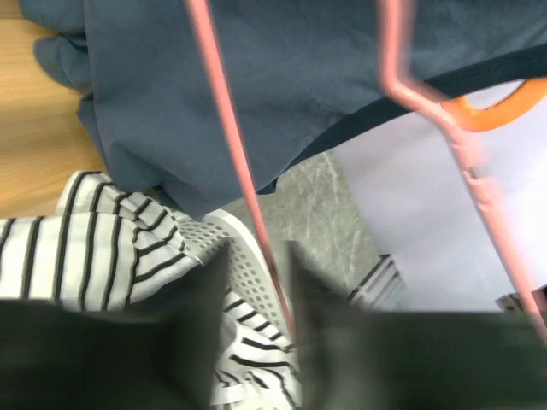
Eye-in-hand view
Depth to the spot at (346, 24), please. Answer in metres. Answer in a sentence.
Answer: The spot at (346, 24) has a depth from the camera of 0.191 m.
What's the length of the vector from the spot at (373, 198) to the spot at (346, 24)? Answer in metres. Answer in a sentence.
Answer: As the crow flies, the spot at (373, 198) to the spot at (346, 24) is 0.582 m.
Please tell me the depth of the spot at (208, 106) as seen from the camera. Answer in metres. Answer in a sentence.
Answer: The camera is separated from the spot at (208, 106) by 0.265 m.
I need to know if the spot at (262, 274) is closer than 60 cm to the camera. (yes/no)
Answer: yes
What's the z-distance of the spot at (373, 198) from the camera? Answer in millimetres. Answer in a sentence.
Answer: Seen from the camera, the spot at (373, 198) lies at a depth of 738 mm.
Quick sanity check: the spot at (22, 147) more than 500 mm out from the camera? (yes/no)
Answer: no
